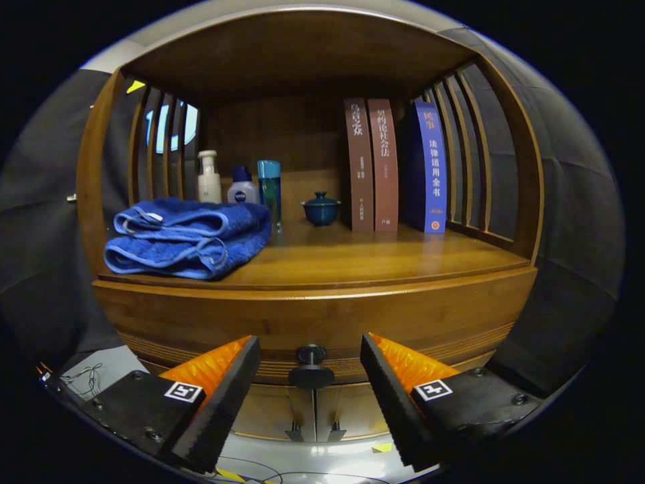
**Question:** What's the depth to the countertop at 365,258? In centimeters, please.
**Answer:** The countertop at 365,258 sits about 22.1cm away.

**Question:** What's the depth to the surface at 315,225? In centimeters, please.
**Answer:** The surface at 315,225 sits about 39.6cm away.

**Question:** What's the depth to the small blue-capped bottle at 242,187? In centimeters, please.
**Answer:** The small blue-capped bottle at 242,187 sits about 37.2cm away.

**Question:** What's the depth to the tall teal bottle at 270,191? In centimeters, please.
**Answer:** The tall teal bottle at 270,191 sits about 35.5cm away.

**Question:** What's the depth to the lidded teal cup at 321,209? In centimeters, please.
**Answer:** The lidded teal cup at 321,209 sits about 37.7cm away.

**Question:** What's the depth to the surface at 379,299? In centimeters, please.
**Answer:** The surface at 379,299 sits about 15.3cm away.

